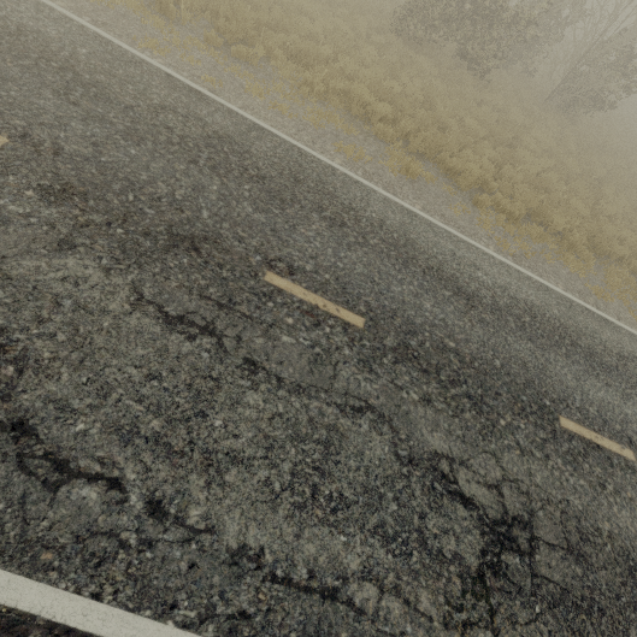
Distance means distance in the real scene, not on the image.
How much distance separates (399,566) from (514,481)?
208cm

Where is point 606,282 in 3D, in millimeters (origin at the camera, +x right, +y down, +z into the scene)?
(7615, -982, 10276)

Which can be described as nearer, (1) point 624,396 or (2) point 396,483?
(2) point 396,483

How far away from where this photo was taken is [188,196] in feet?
17.3

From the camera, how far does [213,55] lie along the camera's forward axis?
26.6 feet

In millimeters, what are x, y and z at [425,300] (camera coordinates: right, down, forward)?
(1734, -308, 6265)

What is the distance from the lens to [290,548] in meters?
3.63

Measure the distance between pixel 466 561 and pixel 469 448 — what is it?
125cm

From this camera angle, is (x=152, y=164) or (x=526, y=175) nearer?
(x=152, y=164)

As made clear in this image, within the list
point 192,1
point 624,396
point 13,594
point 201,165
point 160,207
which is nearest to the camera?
point 13,594

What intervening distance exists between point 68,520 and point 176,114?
5.87 meters

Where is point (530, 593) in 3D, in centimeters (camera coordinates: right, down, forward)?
(230, 297, 441)

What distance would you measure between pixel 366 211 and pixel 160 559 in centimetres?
589

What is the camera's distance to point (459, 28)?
47.7 ft

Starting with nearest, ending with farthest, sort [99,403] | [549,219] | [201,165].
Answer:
[99,403], [201,165], [549,219]

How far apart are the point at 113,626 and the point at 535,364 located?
6.48 m

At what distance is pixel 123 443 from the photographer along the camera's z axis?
3.47 meters

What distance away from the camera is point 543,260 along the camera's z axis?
9.49 m

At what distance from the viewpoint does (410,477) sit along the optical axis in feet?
14.7

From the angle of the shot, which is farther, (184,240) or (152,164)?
(152,164)

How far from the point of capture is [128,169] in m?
5.07

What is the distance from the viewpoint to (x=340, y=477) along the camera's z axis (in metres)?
4.14

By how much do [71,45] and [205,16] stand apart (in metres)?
4.31
